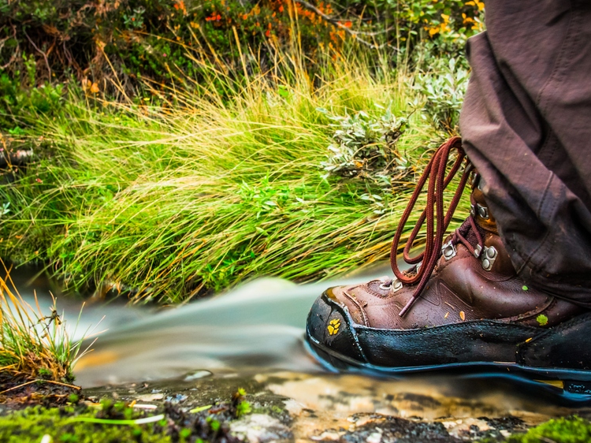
Measure the width of the looped shoelace from the image. Answer in cm. A rough figure will do. Number only.
6
Which sits in front relative to the camera, the black toe cap or the looped shoelace?
looped shoelace
how long the looped shoelace in real life
Answer in cm. A rough figure will do. Number only.
15
how far between the black toe cap at (x=333, y=328) and the looped shoelace at (x=433, y=216)
Answer in cm. A rough figure will do. Number only.
14
